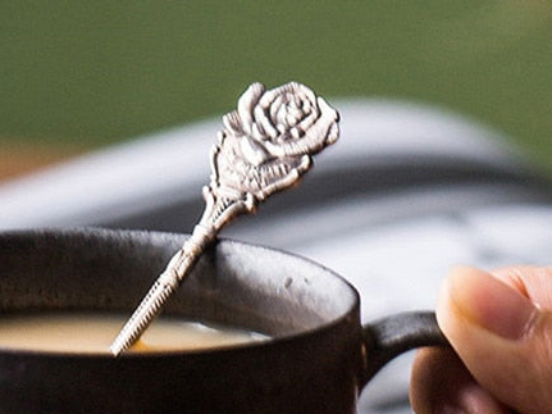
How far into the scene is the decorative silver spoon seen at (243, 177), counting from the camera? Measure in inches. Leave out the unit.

17.6

